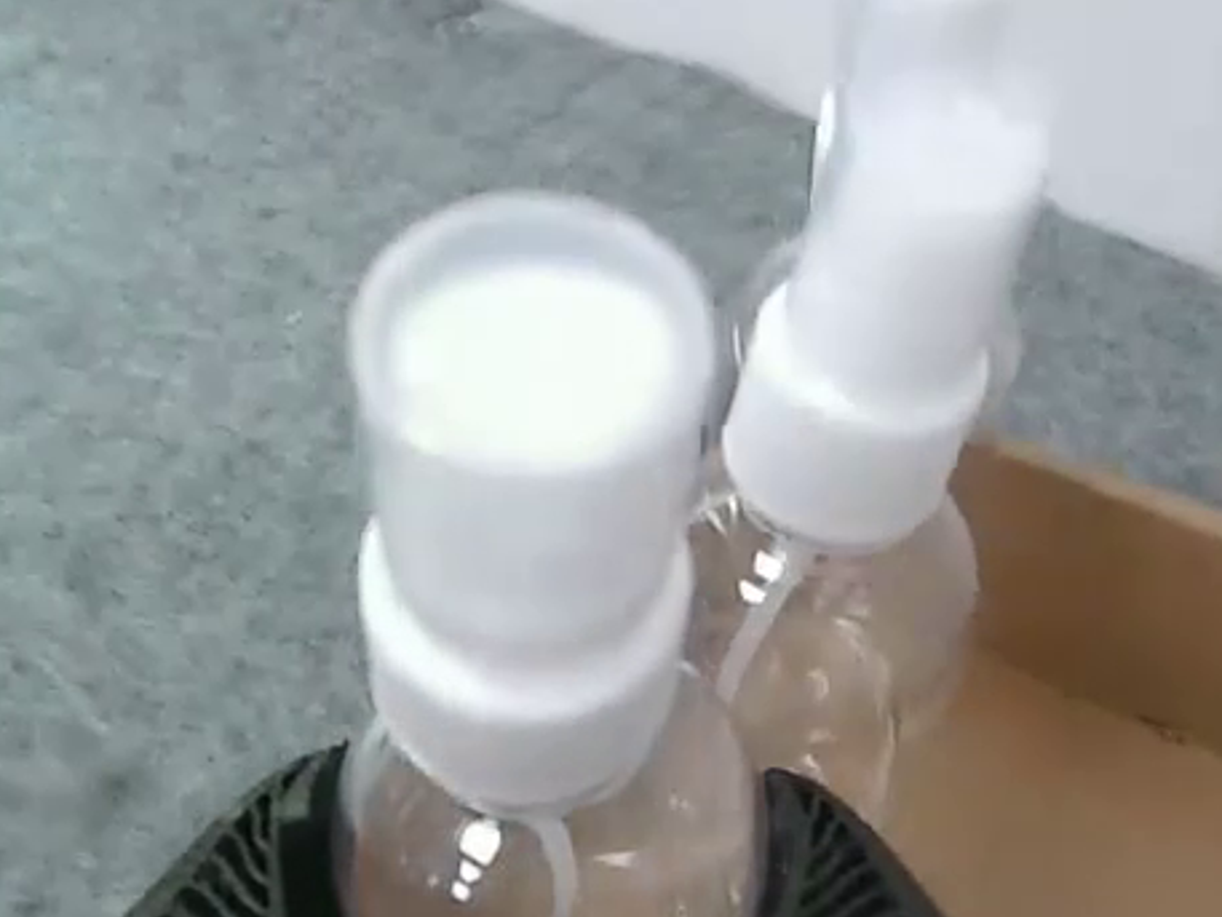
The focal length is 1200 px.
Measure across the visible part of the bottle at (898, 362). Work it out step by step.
Real size ≈ 2.6 cm
Edges: (750, 339), (987, 377)
Size in the image = √((987 − 750)² + (377 − 339)²) = 240 px
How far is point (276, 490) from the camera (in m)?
0.29
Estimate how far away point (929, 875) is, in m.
0.23
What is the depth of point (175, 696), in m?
0.25
